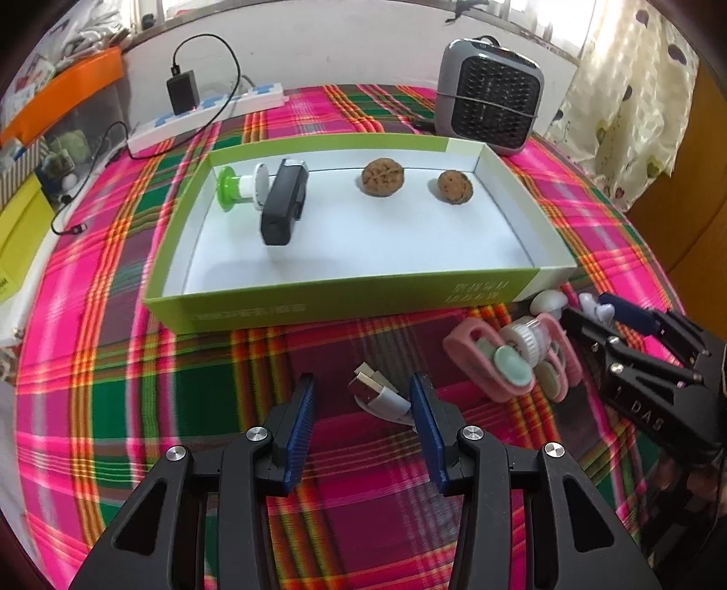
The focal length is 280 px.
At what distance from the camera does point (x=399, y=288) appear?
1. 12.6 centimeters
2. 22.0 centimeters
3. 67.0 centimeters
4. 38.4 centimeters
1

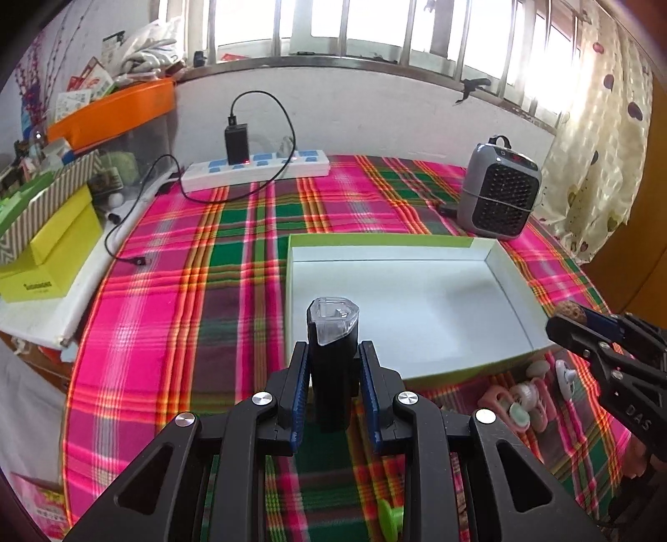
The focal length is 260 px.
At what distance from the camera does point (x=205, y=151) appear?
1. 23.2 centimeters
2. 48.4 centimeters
2

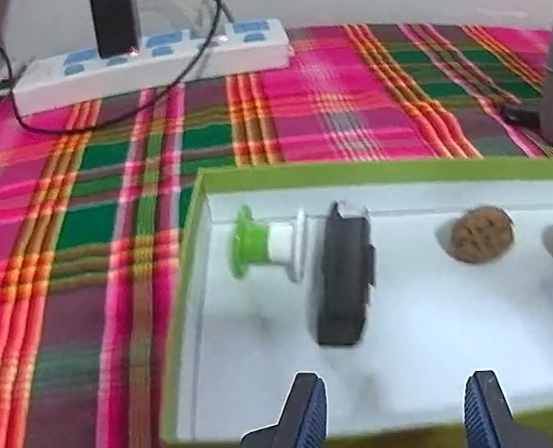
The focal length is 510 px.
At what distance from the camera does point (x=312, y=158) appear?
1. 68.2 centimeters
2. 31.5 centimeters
2

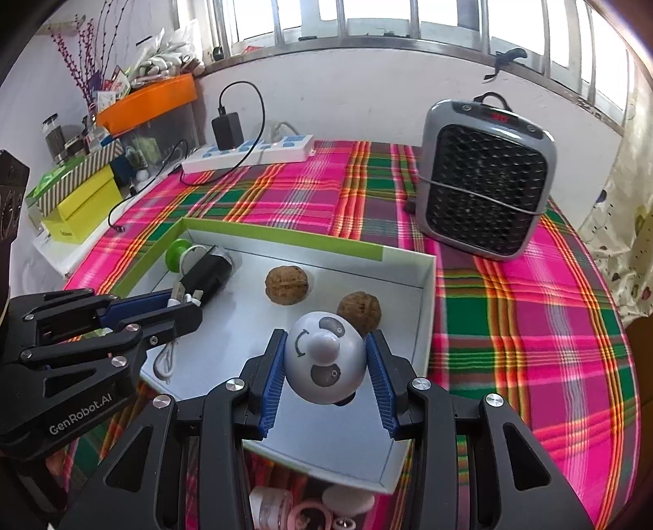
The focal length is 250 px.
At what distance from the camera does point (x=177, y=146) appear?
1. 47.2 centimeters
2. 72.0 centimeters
1

